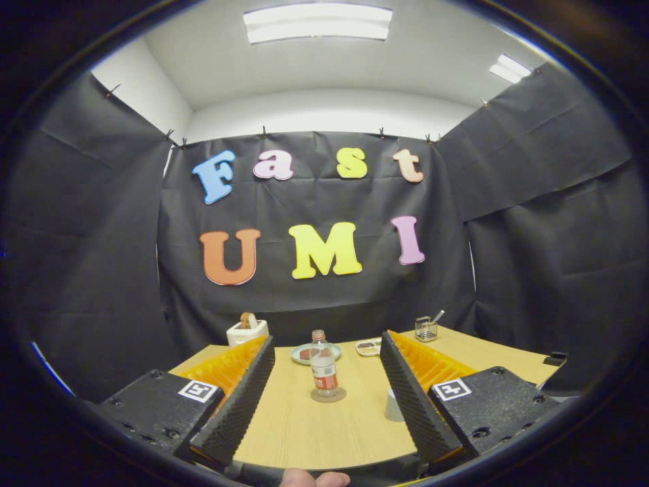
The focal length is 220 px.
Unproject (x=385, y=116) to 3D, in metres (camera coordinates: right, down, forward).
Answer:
(0.558, -1.344, 1.618)

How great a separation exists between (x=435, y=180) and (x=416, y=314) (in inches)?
36.93

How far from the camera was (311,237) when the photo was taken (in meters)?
1.08

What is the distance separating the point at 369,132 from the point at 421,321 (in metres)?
1.38

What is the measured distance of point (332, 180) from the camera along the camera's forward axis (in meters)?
1.18

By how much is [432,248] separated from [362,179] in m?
0.60

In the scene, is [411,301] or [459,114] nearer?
[411,301]

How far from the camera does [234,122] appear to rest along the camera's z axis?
1.57 meters

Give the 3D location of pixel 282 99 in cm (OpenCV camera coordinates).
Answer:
(-42.9, -166.7, 168.1)

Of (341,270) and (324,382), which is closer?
(324,382)

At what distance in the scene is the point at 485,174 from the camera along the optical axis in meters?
0.91

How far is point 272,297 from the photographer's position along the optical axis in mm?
962

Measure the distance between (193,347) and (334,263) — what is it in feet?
2.96

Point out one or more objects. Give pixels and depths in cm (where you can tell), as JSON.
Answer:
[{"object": "wooden desk", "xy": [307, 426]}, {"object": "glass jar", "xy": [426, 329]}, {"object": "round coaster", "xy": [328, 395], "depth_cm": 44.1}, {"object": "small dish", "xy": [368, 347], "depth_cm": 77.0}, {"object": "cup", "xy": [394, 406]}, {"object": "white holder", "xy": [245, 335], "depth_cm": 65.0}]

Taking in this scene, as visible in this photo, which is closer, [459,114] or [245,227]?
[245,227]

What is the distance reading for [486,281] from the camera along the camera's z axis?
0.95 metres

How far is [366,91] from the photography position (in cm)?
175.4

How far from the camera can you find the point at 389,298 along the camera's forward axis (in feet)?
3.36
